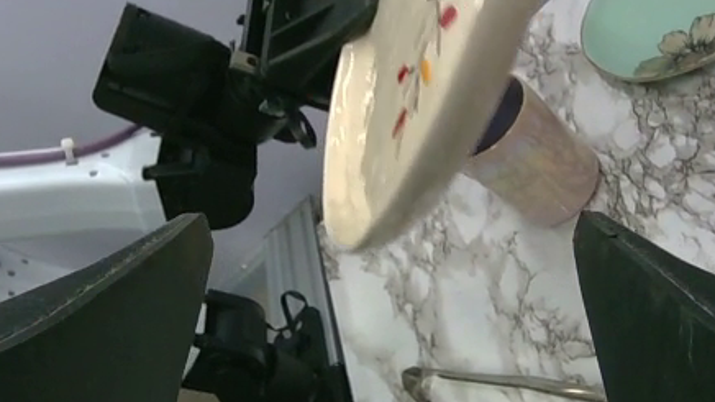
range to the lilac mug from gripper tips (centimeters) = 36.7
